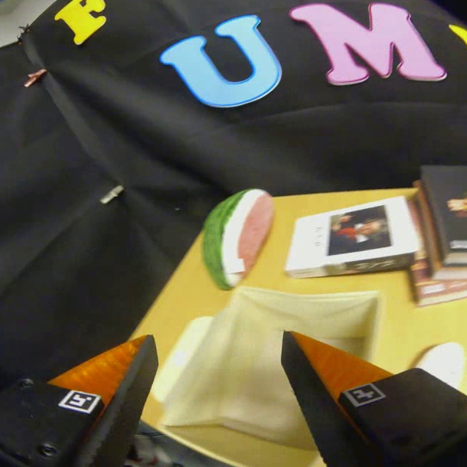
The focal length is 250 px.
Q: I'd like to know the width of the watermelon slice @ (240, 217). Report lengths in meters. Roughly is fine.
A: 0.15 m
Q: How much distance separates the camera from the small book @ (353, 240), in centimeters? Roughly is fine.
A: 45 cm
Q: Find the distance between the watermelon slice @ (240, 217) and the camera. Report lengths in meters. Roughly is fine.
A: 0.58 m
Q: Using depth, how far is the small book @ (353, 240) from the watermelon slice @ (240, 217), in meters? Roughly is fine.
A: 0.26 m
